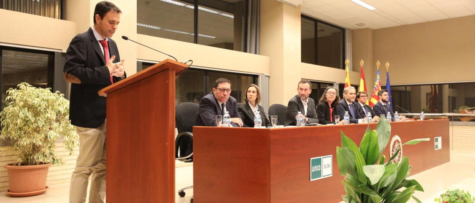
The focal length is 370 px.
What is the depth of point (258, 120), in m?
3.010
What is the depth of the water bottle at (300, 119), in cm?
305.7
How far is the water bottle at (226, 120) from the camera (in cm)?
295.7
